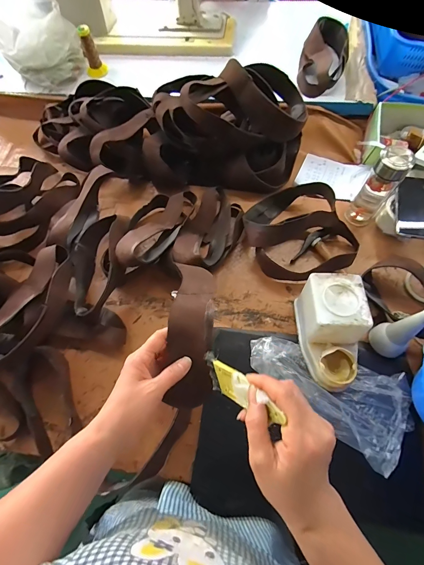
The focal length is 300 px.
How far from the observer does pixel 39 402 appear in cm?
61.0

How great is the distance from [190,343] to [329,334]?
306 millimetres

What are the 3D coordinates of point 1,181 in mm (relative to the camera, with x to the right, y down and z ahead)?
(-516, -247, 739)

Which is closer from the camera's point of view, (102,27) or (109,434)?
(109,434)

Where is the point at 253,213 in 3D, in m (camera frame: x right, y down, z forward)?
(0.103, -0.174, 0.758)

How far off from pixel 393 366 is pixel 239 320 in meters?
0.32

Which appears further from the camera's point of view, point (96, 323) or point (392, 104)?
point (392, 104)

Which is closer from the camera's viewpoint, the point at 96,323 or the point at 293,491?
the point at 293,491

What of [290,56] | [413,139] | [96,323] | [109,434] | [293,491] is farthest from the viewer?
[290,56]

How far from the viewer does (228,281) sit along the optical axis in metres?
0.71

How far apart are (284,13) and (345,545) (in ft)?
4.65

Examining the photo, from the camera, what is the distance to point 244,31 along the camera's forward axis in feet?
3.47

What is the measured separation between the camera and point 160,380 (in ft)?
1.13

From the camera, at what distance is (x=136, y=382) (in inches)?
13.22

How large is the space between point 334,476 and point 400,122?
91.2cm

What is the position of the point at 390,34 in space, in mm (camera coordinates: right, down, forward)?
(508, -706, 861)

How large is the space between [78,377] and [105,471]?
35.2cm

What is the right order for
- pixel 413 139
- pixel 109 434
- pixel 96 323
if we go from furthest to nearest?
pixel 413 139
pixel 96 323
pixel 109 434

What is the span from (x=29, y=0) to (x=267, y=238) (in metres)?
0.95

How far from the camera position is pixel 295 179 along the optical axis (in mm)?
851

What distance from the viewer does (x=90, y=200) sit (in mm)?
776

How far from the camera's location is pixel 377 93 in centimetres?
83.4

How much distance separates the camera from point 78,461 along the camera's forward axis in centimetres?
30.3
